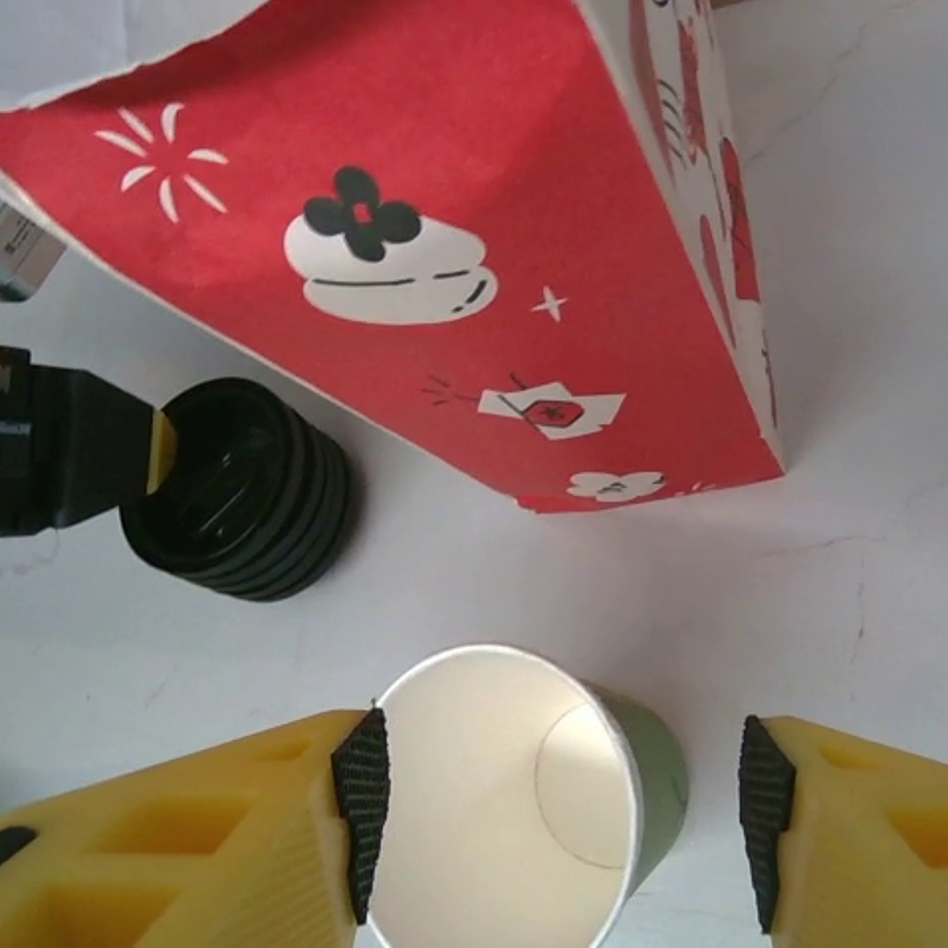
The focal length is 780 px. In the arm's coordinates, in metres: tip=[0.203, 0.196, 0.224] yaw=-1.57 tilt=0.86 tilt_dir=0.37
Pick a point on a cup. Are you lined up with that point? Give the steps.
Cup: pixel (542, 788)
Going straight down, the gripper lands at: (791, 737)
Offset right in the picture ≈ -0.097 m
Offset up in the picture ≈ -0.020 m
Picture right, in the arm's axes = (cos(yaw), sin(yaw)) = (cos(-1.57), sin(-1.57)) = (0.001, -1.000)
Picture up, in the arm's axes = (-sin(yaw), cos(yaw)) = (1.000, 0.001)
Move = offset right * picture right + offset up * picture up = -0.097 * (0.001, -1.000) + (-0.020) * (1.000, 0.001) = (-0.020, 0.097) m
New position = tip + move = (0.203, 0.196) + (-0.020, 0.097) = (0.183, 0.293) m
Length of the move = sqrt((-0.020)^2 + 0.097^2) = 0.099 m
Lined up (within 0.02 m)? 0.099 >= 0.02, so no
